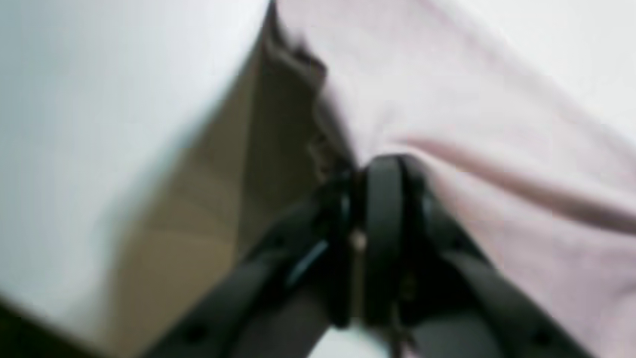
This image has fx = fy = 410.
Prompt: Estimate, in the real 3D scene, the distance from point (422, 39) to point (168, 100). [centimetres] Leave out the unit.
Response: 12.0

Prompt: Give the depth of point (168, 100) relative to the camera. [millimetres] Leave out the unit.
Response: 163

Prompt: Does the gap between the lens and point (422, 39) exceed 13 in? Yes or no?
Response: no

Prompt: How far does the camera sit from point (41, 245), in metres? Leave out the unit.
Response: 0.145

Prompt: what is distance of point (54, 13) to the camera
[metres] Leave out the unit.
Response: 0.149

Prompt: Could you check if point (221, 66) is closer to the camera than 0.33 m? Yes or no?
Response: yes

